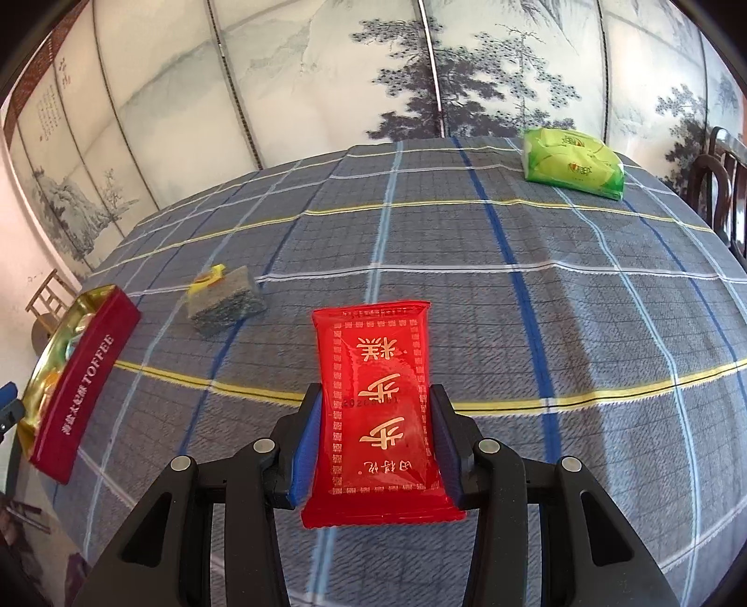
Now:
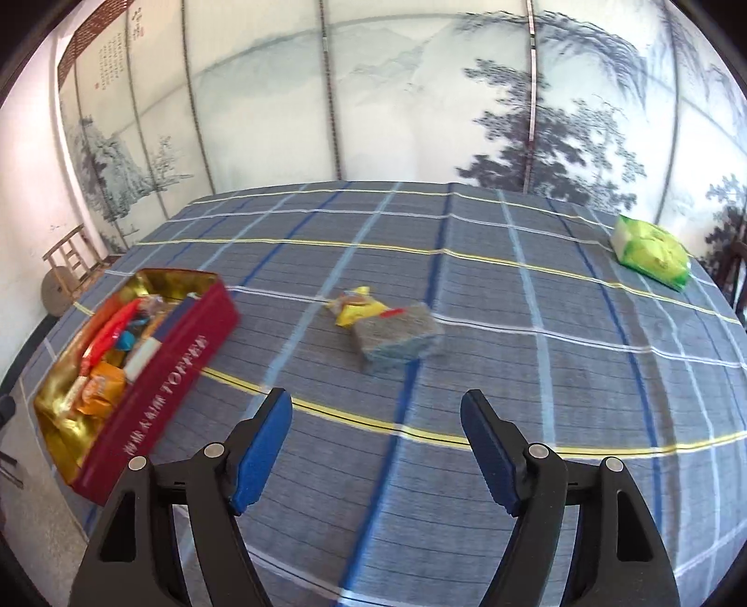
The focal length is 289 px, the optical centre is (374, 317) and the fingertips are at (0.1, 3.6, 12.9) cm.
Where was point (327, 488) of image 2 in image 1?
[160, 438]
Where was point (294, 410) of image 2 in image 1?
[152, 378]
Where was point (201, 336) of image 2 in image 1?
[108, 335]
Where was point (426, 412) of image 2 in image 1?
[235, 366]
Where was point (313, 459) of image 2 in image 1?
[157, 415]
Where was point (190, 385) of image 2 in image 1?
[107, 375]
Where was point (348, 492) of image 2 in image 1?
[170, 441]
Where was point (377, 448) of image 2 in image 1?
[193, 402]
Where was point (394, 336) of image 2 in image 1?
[208, 302]
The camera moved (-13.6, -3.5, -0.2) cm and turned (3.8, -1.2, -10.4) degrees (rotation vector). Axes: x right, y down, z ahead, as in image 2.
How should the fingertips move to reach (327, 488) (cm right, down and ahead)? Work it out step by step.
Same point in image 1: (160, 438)
Lens distortion: too large to triangulate
Estimated depth ≈ 15.1 cm
Right of the camera ≈ -2.9 cm
Down from the camera ≈ 10.4 cm
Offset = (right, down, depth) − fingertips = (-2.9, 10.4, 15.1) − (0.1, 3.6, 12.9) = (-3.0, 6.8, 2.2) cm
Would closing now pinch that exact spot? no
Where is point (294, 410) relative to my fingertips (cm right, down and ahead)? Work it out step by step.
Same point in image 1: (152, 378)
Lens distortion: too large to triangulate
Estimated depth ≈ 19.4 cm
Right of the camera ≈ -5.8 cm
Down from the camera ≈ 6.7 cm
Offset = (right, down, depth) − fingertips = (-5.8, 6.7, 19.4) − (0.1, 3.6, 12.9) = (-5.9, 3.1, 6.5) cm
Would closing now pinch that exact spot? no
